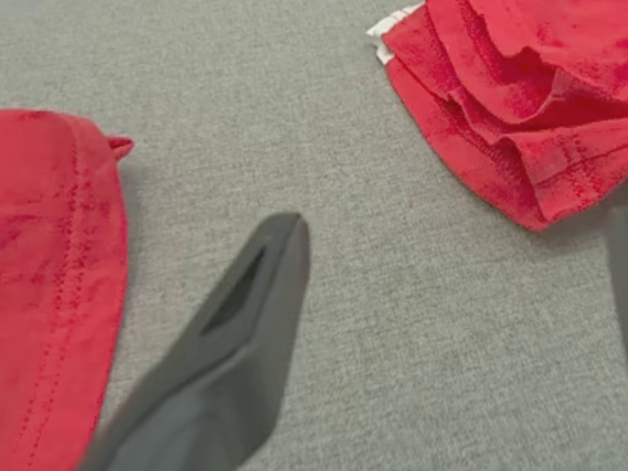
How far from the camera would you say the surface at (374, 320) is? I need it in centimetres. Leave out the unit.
21.6
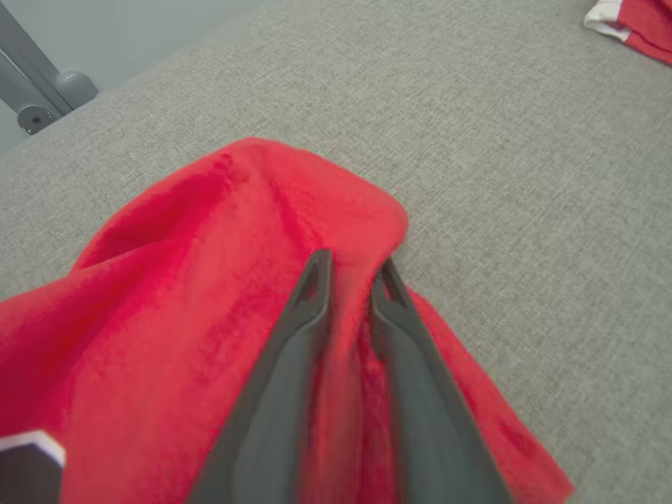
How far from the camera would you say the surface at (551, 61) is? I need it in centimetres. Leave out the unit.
17.8
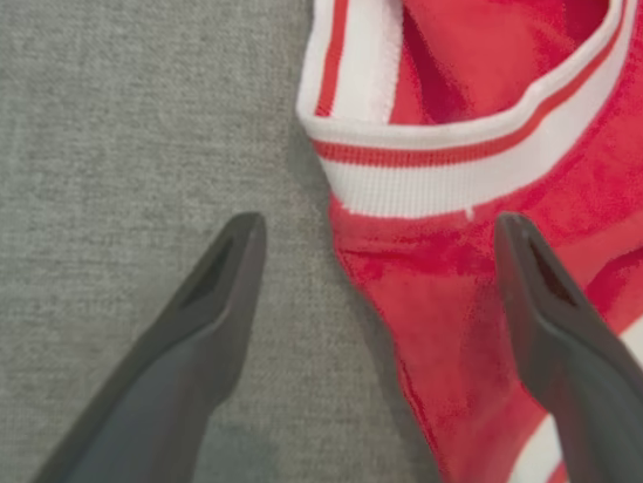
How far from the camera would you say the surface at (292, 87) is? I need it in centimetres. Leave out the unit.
12.2
